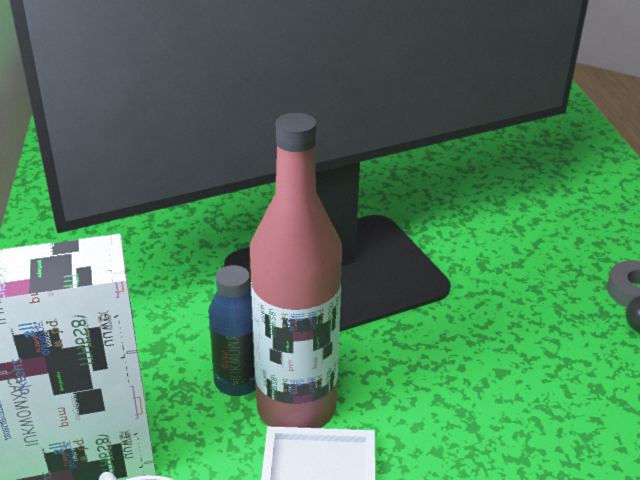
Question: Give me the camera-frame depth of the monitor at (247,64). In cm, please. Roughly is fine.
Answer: Approx. 77cm.

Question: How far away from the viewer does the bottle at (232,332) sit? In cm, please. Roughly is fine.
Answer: Approx. 78cm.

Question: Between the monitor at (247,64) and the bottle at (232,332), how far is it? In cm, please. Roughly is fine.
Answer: Approx. 24cm.

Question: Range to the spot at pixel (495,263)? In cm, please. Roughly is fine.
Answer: Approx. 100cm.

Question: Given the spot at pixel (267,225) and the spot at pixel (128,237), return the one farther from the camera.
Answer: The spot at pixel (128,237).

